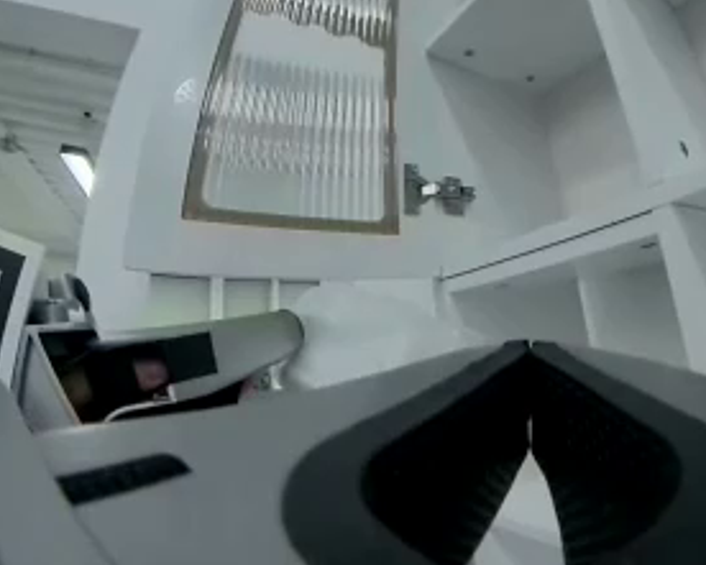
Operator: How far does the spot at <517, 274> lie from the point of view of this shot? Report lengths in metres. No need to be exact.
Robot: 0.33 metres.
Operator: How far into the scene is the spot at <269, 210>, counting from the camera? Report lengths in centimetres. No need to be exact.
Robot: 39 centimetres.
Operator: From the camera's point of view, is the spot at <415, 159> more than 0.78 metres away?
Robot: No.
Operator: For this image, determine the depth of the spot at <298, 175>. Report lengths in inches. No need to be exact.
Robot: 16 inches.
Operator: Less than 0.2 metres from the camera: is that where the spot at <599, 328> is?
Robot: No.
